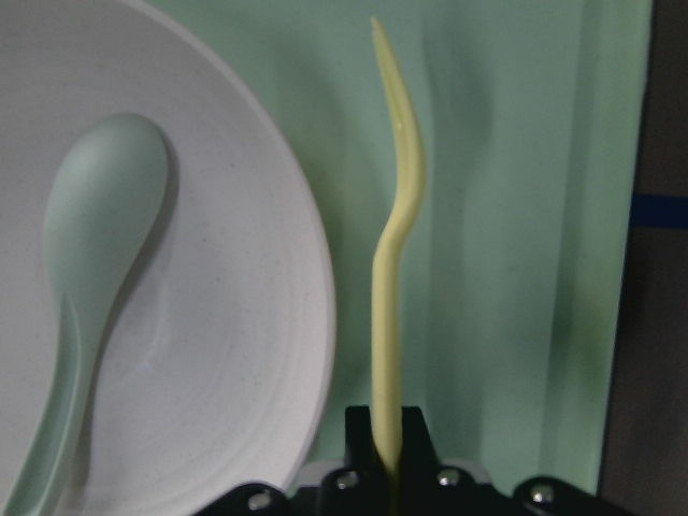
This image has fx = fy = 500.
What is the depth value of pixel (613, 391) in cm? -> 16.2 centimeters
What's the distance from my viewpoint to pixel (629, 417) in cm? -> 16.2 centimeters
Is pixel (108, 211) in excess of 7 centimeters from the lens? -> yes
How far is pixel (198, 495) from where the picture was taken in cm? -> 17.4 centimeters
